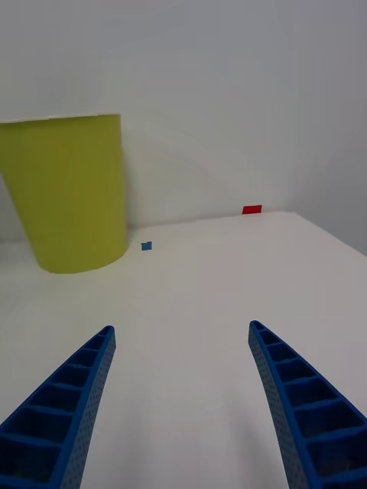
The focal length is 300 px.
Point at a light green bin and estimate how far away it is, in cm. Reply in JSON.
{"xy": [70, 191], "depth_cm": 41.9}
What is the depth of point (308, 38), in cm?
53.5
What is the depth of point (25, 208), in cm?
43.4
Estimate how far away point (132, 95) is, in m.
0.54
